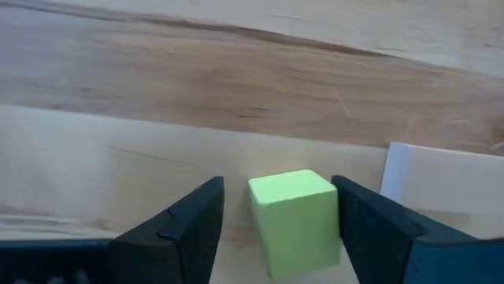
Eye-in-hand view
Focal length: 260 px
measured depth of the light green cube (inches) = 3.6
